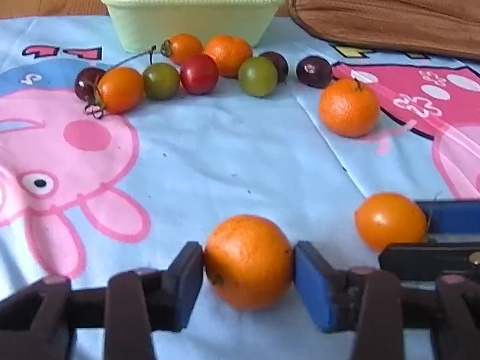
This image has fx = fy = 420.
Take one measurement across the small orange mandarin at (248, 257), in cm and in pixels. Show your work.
True size ≈ 3.6 cm
Edge pixels: (248, 215), (248, 310)
Size in pixels = 310 - 215 = 95 px
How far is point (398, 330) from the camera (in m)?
0.072
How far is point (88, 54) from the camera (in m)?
0.344
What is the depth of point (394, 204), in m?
0.185
